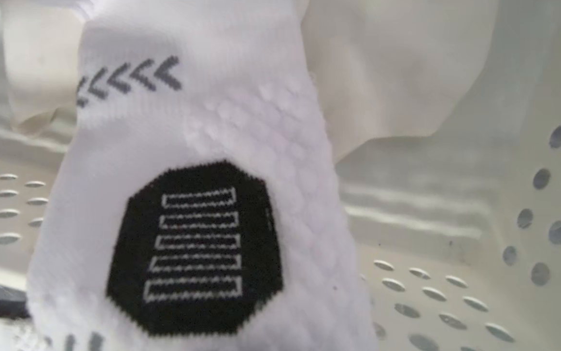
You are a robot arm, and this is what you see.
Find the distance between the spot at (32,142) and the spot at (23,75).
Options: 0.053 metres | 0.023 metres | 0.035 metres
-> 0.035 metres
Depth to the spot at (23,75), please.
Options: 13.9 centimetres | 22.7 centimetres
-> 13.9 centimetres
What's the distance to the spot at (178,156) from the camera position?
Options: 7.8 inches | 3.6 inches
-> 3.6 inches
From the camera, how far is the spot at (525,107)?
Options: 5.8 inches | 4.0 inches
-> 5.8 inches
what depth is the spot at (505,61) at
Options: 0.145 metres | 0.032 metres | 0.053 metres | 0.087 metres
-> 0.145 metres
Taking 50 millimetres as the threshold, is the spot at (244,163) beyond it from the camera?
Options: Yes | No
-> Yes
